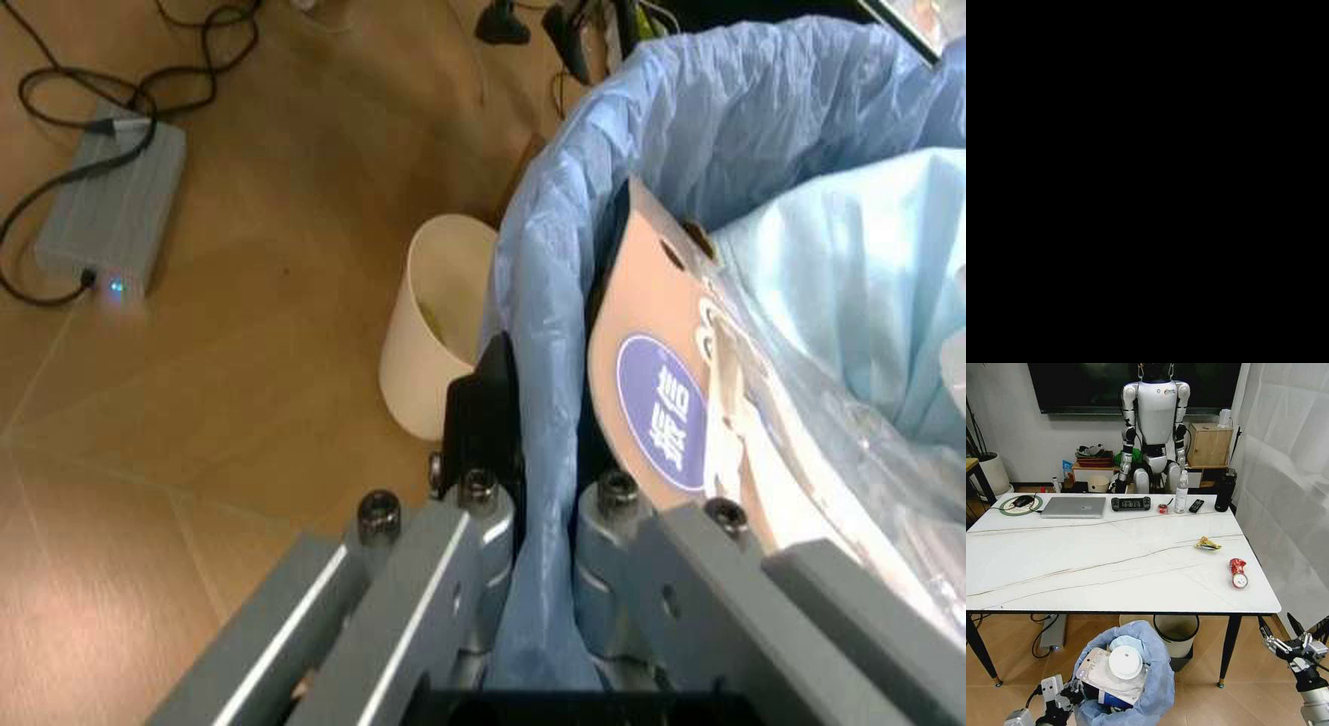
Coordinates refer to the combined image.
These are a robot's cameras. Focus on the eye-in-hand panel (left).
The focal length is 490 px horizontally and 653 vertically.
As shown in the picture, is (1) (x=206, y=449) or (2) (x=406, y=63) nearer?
(1) (x=206, y=449)

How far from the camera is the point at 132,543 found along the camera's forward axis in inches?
25.83

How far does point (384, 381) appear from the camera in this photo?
0.865 meters

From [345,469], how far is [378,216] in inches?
17.38

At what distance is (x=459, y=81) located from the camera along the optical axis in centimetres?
136.6

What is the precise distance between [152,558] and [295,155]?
0.635 metres

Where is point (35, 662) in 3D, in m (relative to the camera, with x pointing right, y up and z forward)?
(-0.524, -0.262, 0.574)

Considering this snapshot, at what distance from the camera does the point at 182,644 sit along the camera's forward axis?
25.30 inches

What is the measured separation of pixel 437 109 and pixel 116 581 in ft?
3.384

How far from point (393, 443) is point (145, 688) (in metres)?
0.427

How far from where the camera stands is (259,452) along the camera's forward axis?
2.537ft

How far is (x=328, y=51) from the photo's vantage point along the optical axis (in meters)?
1.170

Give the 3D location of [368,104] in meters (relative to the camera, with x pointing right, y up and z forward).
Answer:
(-0.264, 0.470, 1.166)

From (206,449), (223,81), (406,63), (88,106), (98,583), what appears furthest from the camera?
(406,63)

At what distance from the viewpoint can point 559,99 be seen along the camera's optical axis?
1.571 m

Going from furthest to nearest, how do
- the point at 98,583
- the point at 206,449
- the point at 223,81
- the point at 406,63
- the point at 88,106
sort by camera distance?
1. the point at 406,63
2. the point at 223,81
3. the point at 88,106
4. the point at 206,449
5. the point at 98,583

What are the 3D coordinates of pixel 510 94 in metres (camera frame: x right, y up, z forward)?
(0.091, 0.610, 1.455)

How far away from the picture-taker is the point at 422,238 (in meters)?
0.764

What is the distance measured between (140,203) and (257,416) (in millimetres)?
323

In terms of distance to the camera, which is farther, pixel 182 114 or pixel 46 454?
pixel 182 114

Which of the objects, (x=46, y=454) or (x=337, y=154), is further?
(x=337, y=154)

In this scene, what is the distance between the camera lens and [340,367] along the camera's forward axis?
89.0 centimetres

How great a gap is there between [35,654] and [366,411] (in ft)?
1.591
